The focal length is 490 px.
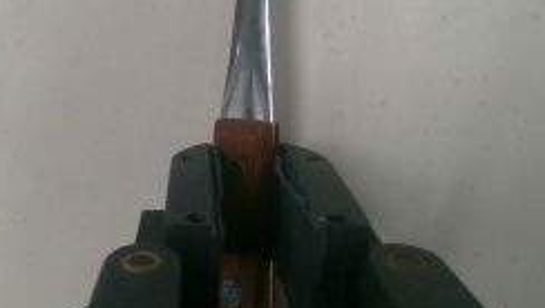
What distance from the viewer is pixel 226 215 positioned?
0.094 metres

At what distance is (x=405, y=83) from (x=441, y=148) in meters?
0.015

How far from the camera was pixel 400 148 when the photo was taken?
0.109 metres

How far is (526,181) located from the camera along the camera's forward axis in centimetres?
10.4

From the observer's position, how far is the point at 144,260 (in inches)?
2.71

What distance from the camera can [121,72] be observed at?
4.86 inches

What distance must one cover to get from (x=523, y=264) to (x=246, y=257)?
0.184ft

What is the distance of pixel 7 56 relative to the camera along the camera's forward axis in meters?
0.132

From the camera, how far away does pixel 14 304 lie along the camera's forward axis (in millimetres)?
140

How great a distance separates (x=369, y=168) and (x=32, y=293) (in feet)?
0.344

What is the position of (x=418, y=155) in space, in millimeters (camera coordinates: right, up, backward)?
(30, 0, -108)

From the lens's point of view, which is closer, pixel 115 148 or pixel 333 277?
pixel 333 277

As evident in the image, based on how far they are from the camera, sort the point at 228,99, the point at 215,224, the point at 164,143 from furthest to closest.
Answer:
the point at 164,143
the point at 228,99
the point at 215,224

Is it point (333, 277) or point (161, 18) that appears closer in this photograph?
point (333, 277)

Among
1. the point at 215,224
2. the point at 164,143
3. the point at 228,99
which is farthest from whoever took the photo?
the point at 164,143

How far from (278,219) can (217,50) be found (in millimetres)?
47

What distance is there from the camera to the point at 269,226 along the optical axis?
0.094m

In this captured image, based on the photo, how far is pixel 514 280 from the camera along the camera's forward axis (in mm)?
106

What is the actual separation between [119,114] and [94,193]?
0.92 inches

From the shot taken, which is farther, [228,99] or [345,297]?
[228,99]

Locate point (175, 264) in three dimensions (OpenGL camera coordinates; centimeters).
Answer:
(-1.4, -1.6, -6.8)

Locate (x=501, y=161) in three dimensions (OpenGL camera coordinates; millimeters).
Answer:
(45, -2, -105)

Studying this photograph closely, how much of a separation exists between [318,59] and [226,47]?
2.2 cm
